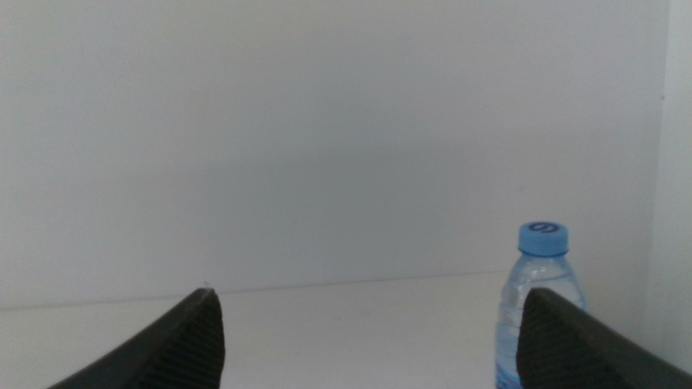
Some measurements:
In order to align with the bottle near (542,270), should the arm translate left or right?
Right, that's it.

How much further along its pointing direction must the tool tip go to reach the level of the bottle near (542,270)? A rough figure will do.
Approximately 8in.

